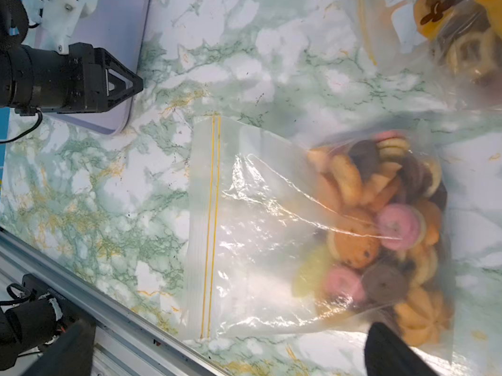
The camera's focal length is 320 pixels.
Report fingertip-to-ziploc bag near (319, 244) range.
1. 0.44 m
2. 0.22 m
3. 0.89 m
2.

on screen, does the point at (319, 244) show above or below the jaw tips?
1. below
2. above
2.

